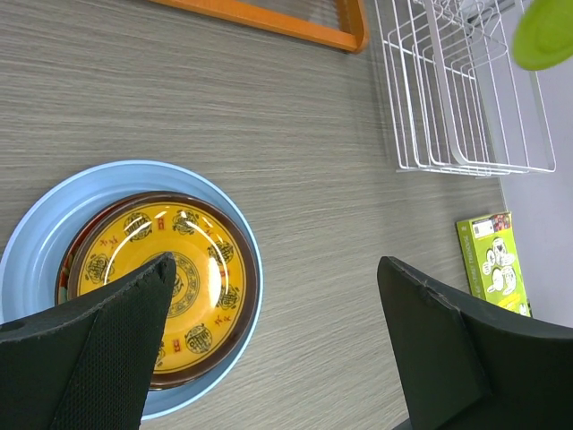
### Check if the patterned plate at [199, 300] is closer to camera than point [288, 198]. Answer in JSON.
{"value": true}

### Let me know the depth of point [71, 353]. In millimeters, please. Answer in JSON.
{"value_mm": 73}

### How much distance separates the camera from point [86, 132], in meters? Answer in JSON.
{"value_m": 0.290}

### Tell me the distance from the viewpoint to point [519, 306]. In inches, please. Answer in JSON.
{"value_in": 24.1}

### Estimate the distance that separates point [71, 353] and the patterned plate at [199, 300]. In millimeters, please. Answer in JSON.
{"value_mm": 237}

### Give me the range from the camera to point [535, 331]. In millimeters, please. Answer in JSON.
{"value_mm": 64}

